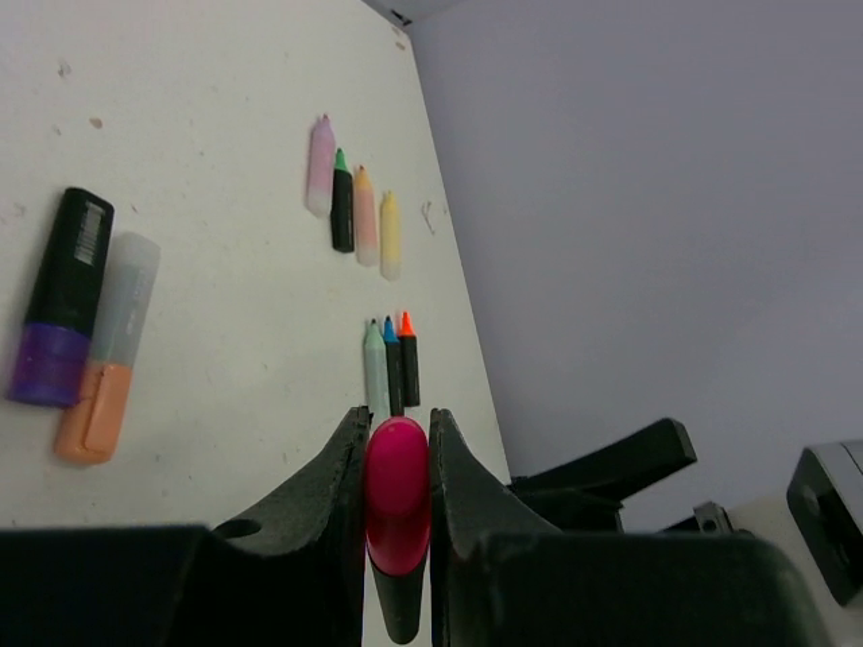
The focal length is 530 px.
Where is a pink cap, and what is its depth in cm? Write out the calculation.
Location: (397, 454)
Edges: (397, 417), (397, 574)
Size in pixels = 574 - 417 = 157 px
Physical size ≈ 3.6 cm
Distance = focal length · physical size / size in pixels = 530 · 3.6 / 157 = 12.2 cm
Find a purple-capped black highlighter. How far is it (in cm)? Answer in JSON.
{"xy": [64, 302], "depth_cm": 23.3}
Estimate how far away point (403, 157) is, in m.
0.650
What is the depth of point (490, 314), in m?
0.827
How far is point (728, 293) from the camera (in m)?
0.699
